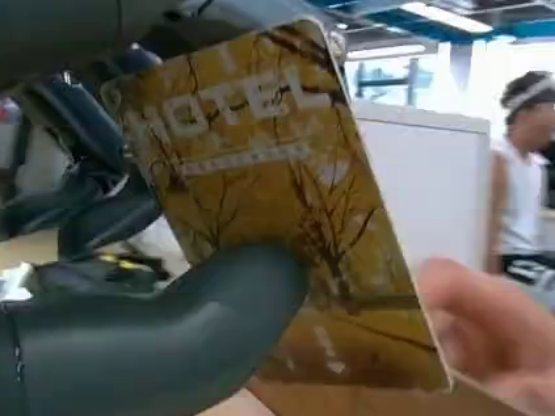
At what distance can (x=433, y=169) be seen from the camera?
52.0 cm

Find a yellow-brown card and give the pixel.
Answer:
[282,200]

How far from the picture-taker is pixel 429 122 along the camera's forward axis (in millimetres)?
507

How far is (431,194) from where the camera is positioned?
0.521 m

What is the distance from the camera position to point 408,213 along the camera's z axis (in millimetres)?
506
